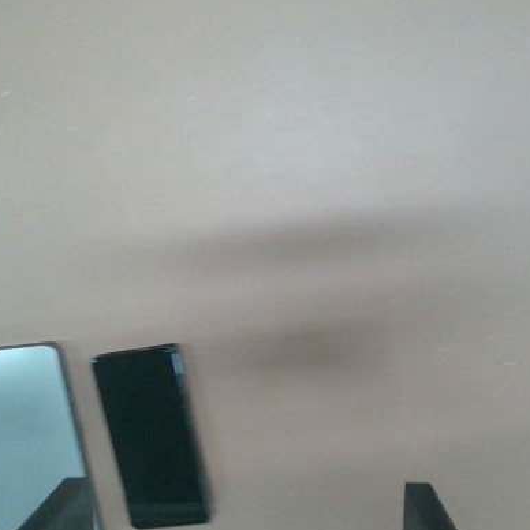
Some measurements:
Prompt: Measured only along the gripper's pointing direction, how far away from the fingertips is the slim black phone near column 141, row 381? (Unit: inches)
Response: 10.4 inches

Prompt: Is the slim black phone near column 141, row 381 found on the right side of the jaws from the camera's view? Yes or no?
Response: No

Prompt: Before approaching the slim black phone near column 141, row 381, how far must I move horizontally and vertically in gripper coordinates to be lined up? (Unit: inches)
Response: 4.2 inches left, then 1.4 inches down

